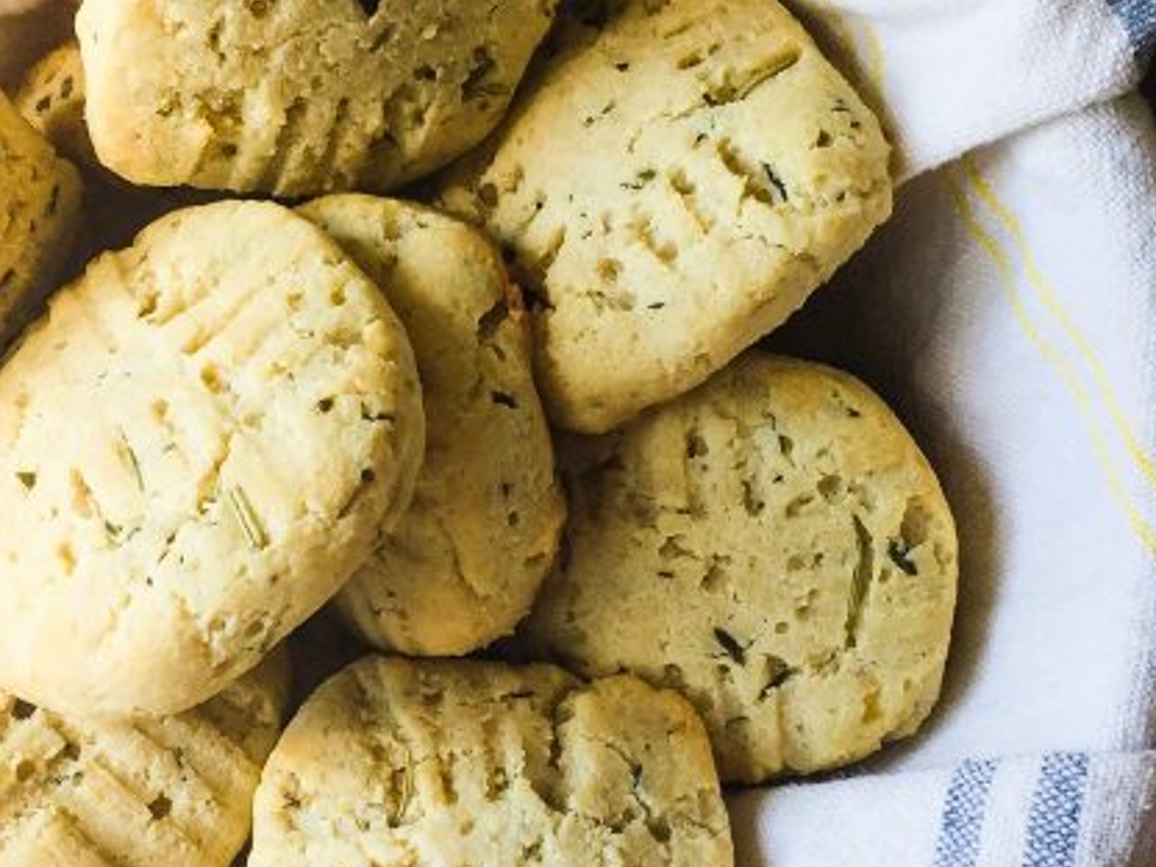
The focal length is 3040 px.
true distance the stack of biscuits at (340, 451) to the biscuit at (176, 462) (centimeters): 2.3
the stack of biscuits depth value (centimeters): 36.9
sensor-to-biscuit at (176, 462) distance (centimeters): 38.0
